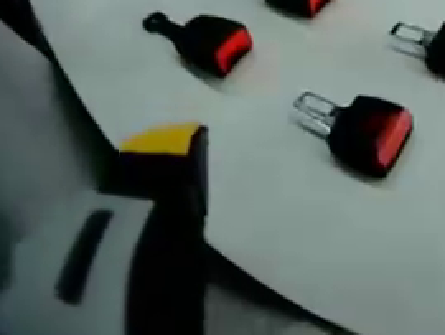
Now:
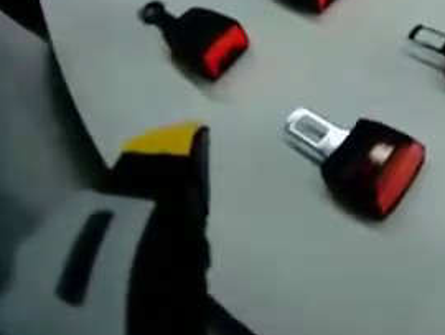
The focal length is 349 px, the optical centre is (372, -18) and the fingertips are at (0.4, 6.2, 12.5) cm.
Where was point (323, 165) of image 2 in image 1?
[328, 138]
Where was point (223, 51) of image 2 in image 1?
[230, 52]
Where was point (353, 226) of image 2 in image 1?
[356, 186]
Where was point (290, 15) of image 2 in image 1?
[285, 20]
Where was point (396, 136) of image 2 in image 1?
[389, 106]
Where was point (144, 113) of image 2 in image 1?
[156, 110]
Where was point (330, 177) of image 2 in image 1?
[334, 146]
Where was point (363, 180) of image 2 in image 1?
[364, 141]
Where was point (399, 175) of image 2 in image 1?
[395, 137]
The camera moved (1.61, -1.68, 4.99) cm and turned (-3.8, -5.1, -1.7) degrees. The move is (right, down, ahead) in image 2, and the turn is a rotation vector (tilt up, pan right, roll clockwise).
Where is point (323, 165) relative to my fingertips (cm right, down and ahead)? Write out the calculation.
Same point in image 1: (328, 138)
Lens distortion: too large to triangulate
Depth ≈ 18.2 cm
Right of the camera ≈ -2.8 cm
Down from the camera ≈ 10.7 cm
Offset = (right, down, depth) − fingertips = (-2.8, 10.7, 18.2) − (0.4, 6.2, 12.5) = (-3.2, 4.5, 5.7) cm
Would the fingertips close on that exact spot? no
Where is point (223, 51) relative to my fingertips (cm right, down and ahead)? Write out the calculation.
Same point in image 1: (230, 52)
Lens distortion: noticeable, but triangulation still works here
With the camera's turn undone = (230, 52) rotated by (3.8, 5.1, 1.7) degrees = (265, 23)
Disparity in x = 265 − 223 = 42 px
Pixels from centre = 265 − 372 = -107 px
Depth = (focal length × move right − pixels from centre × move ahead) ÷ disparity = (349 × 1.61 − (-107) × 4.99) ÷ 42 = (561.89 − (-533.93)) ÷ 42 = 1095.82 ÷ 42 = 26.1 cm
Right of the camera ≈ -12.1 cm
Down from the camera ≈ 5.7 cm
Offset = (right, down, depth) − fingertips = (-12.1, 5.7, 26.1) − (0.4, 6.2, 12.5) = (-12.5, -0.5, 13.6) cm
Would the fingertips close on that exact spot? no
